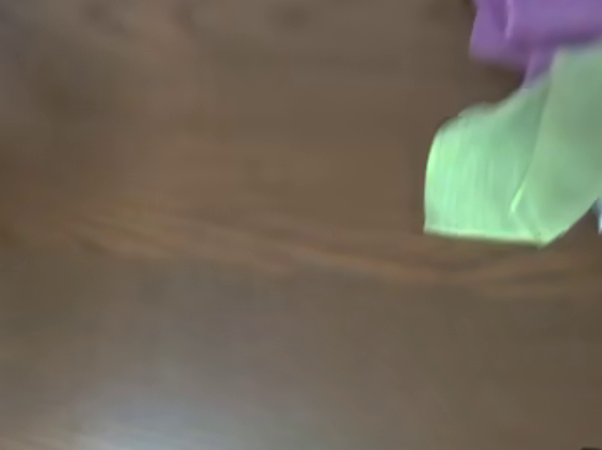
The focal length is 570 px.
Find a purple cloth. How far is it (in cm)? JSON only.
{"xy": [543, 14], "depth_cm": 44.4}
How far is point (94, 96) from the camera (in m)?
0.543
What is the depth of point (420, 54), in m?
0.505
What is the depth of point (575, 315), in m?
0.445
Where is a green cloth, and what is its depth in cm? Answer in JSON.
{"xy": [575, 145], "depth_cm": 41.6}
